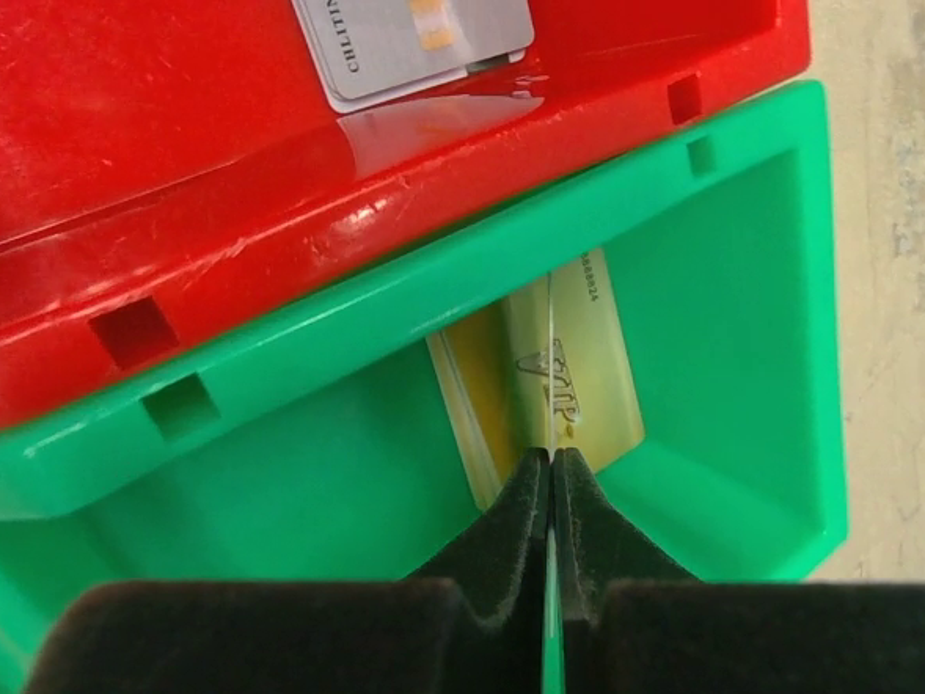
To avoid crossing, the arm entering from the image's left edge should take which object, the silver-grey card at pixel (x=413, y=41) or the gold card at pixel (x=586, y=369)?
The silver-grey card.
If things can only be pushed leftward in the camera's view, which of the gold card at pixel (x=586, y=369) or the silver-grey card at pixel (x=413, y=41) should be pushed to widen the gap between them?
The silver-grey card.
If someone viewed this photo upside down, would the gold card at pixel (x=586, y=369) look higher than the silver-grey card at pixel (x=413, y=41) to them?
Yes.
